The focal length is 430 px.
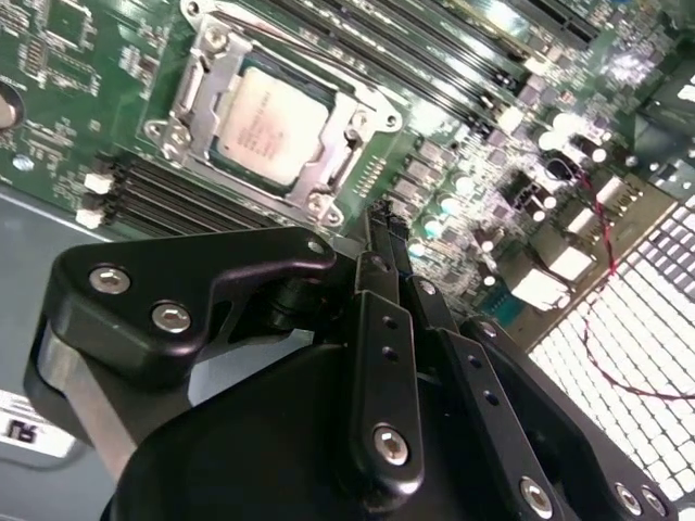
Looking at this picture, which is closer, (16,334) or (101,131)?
(16,334)

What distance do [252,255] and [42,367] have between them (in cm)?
4.3

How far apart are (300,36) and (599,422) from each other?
0.649 feet

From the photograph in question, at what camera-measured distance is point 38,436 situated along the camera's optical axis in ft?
0.453

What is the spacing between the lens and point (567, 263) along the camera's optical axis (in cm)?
20.2

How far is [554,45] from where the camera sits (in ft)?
0.587

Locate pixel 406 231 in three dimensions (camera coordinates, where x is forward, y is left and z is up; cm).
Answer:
(15.4, -2.2, 1.0)

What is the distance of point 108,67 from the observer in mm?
185

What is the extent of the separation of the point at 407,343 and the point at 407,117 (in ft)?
0.442

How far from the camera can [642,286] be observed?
0.178 metres

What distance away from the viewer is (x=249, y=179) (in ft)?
0.683

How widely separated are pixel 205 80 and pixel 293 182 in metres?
0.058

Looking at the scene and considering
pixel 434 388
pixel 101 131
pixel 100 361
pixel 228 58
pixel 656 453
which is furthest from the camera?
pixel 101 131

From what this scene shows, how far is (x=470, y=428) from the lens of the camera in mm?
76

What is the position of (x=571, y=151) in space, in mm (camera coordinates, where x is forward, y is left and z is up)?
(202, -107, 51)

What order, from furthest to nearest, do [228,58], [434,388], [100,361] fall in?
1. [228,58]
2. [434,388]
3. [100,361]

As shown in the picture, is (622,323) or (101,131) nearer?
(622,323)

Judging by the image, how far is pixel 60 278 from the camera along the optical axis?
0.068 m

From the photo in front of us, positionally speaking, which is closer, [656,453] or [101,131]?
[656,453]

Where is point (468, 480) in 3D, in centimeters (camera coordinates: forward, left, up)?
(7.1, -2.0, -3.7)

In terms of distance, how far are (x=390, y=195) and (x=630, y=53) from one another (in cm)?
11.8

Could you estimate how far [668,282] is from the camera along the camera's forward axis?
16.9 cm
